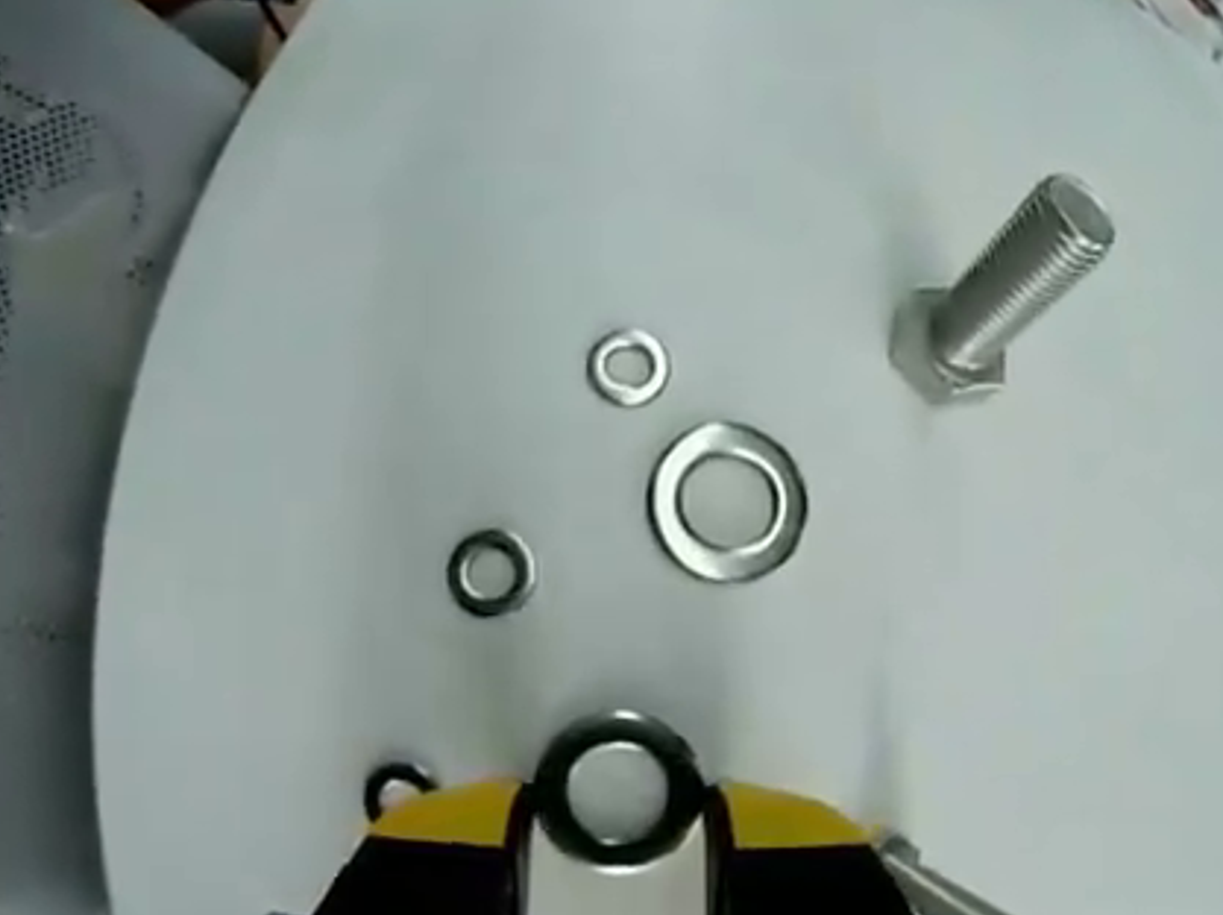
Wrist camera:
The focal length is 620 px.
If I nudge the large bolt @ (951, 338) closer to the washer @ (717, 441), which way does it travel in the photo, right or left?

left

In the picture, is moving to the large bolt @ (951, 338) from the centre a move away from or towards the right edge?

towards

